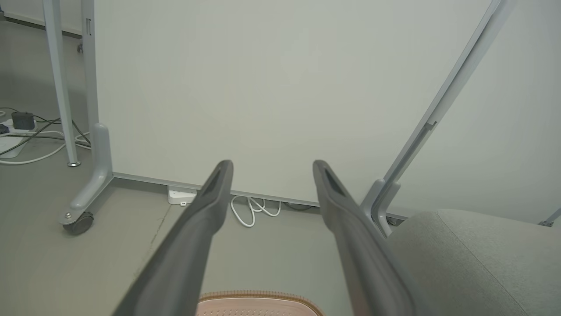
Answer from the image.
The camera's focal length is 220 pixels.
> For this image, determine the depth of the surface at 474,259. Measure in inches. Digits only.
16.5
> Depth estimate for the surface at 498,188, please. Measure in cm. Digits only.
92.5
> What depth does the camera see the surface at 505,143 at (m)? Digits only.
0.796
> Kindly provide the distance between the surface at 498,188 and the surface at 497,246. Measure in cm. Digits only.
71.4
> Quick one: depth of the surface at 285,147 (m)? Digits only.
0.700
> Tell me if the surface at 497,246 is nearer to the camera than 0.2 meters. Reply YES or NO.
NO.
